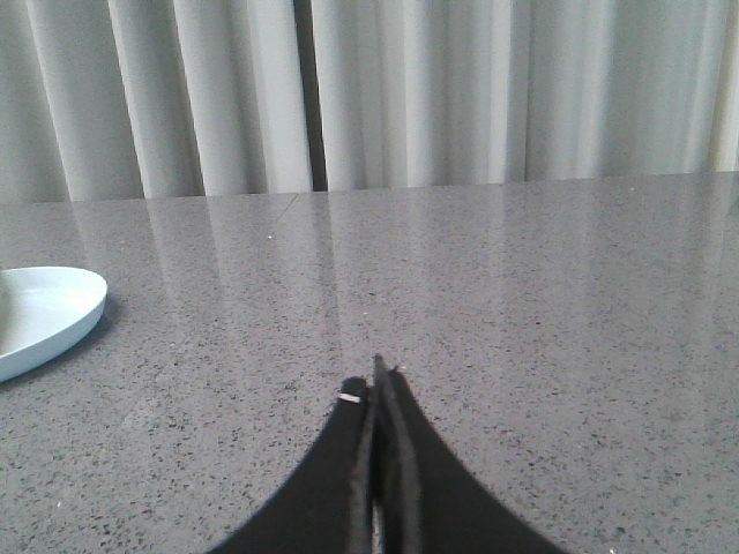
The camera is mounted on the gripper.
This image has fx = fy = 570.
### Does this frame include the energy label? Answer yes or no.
No.

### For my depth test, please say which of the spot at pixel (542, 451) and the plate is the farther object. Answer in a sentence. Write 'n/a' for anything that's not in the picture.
The plate sits farther back.

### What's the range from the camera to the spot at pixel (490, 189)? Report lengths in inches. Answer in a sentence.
It's 28.6 inches away.

